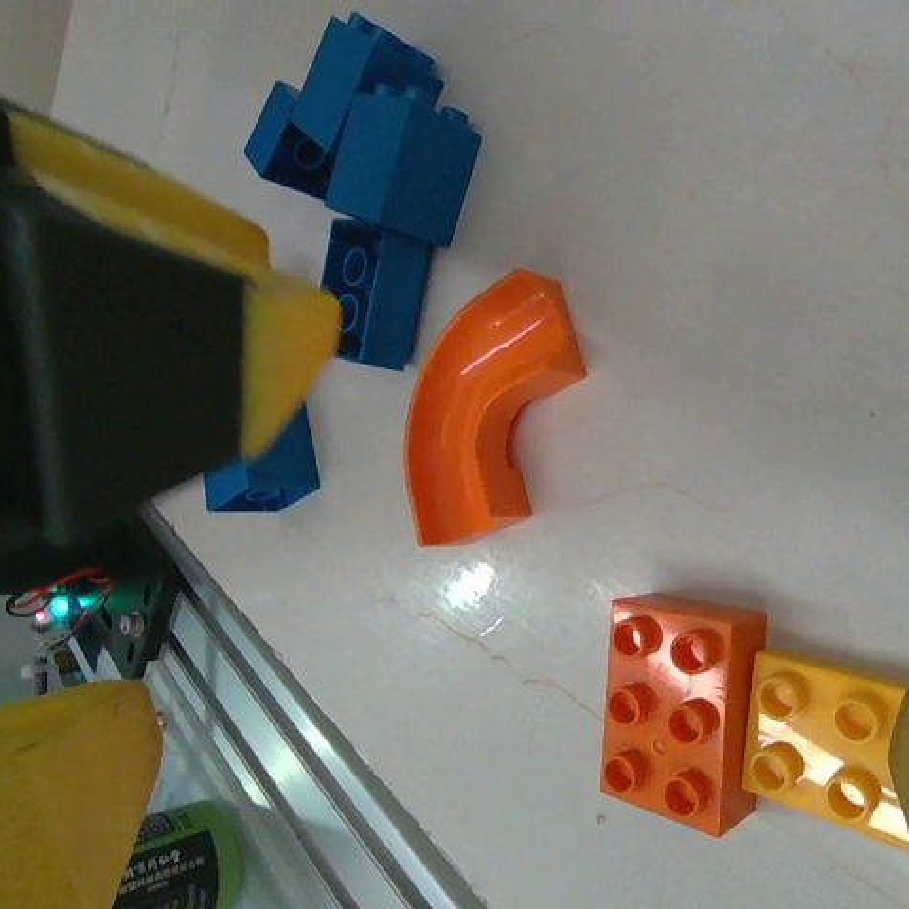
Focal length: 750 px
Q1. After turning the picture upside down, would the yellow brick at x=822, y=739 end up nearer the top edge than the orange arch?
A1. yes

Q2. To get the orange arch sliding away from the orange brick at x=680, y=711, which side of it do I hit, right or left, camera view?
A2. right

Q3. With image rows numbered from the top starting at zero, is the row number of the orange arch larger than that of the yellow brick at x=822, y=739?
A3. no

Q4. A crop window starts centred on the image; to move it farther from the yellow brick at x=822, y=739, should it slide left or right?
A4. left

Q5. If the orange arch and the yellow brick at x=822, y=739 were packed in a box in reverse order from how the photo shows them, which side would the yellow brick at x=822, y=739 be on, left or right?
A5. left

